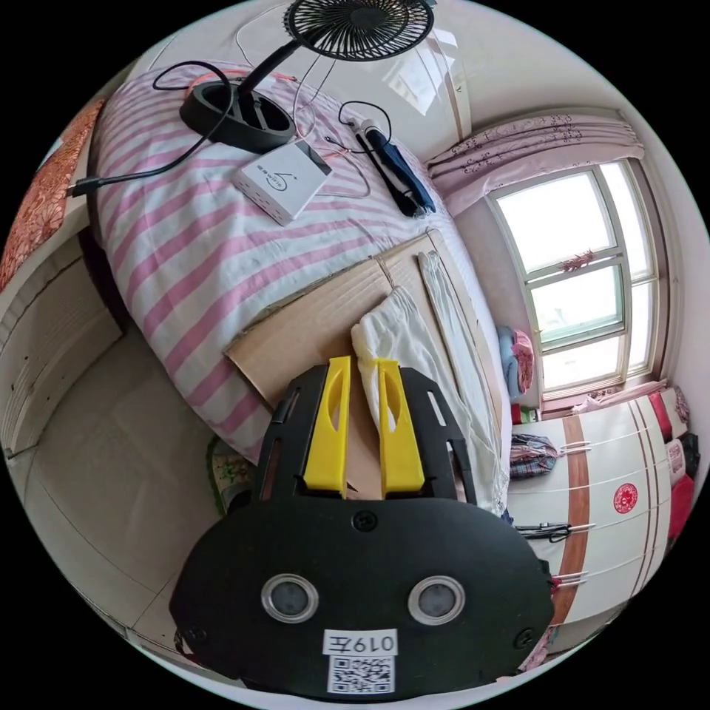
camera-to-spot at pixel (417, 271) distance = 18.3 inches
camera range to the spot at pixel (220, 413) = 6.5 inches
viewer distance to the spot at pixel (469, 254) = 71.5 inches
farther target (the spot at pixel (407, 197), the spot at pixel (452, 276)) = The spot at pixel (452, 276)
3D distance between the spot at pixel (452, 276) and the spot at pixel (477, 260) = 59.5 inches
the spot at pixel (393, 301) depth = 11.0 inches
